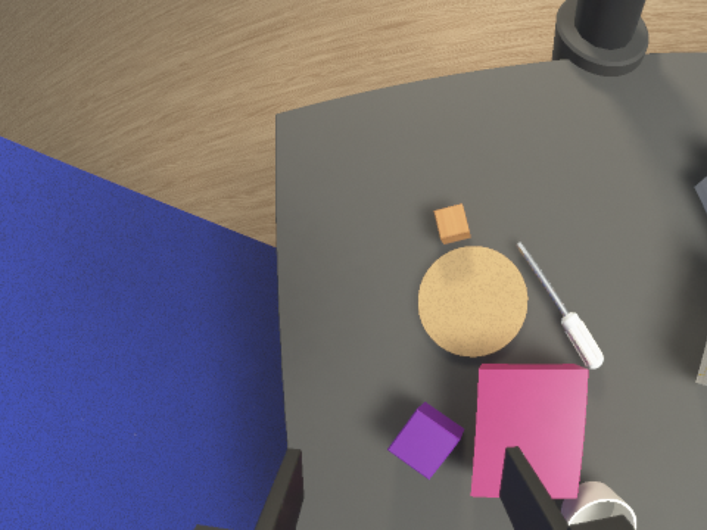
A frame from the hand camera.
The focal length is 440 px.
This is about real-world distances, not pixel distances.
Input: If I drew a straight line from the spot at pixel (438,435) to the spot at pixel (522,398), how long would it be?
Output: 6.6 cm
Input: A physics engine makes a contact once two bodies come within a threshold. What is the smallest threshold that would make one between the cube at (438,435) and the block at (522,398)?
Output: 1.1 cm
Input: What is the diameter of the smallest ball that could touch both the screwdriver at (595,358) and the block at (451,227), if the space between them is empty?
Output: 3.7 cm
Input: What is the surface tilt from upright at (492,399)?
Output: 90 degrees
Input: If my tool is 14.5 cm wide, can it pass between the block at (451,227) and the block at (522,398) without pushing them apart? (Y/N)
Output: N
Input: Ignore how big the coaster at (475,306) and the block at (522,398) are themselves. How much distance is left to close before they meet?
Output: 0.6 cm
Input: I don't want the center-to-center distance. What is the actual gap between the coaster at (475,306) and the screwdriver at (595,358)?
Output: 0.8 cm
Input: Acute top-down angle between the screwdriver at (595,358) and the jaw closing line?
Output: 58 degrees
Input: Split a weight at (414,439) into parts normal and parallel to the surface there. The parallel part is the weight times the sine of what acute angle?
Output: 0 degrees
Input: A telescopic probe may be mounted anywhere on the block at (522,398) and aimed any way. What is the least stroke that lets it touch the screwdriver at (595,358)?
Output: 0.6 cm
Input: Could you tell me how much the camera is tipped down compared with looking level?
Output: 69 degrees
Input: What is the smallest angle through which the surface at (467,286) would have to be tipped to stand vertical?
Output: 90 degrees
